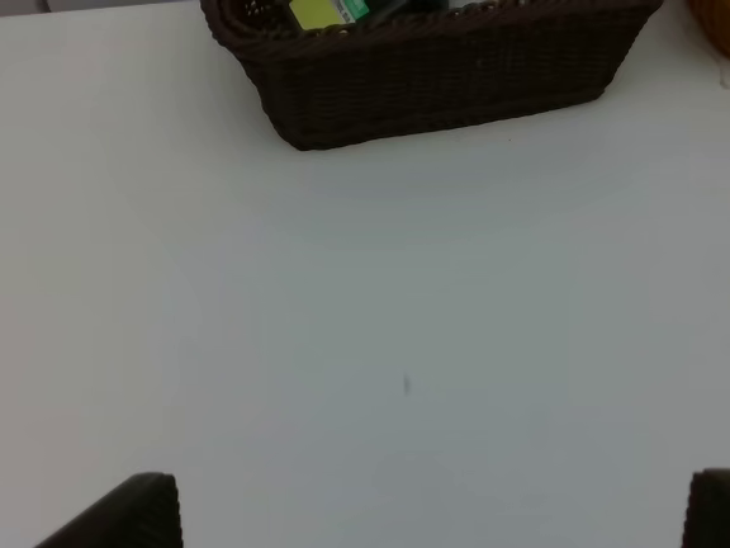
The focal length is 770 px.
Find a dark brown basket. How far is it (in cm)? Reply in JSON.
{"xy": [339, 85], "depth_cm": 47.5}
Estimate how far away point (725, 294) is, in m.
0.459
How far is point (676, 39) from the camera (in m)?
0.609
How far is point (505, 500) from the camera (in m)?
0.381
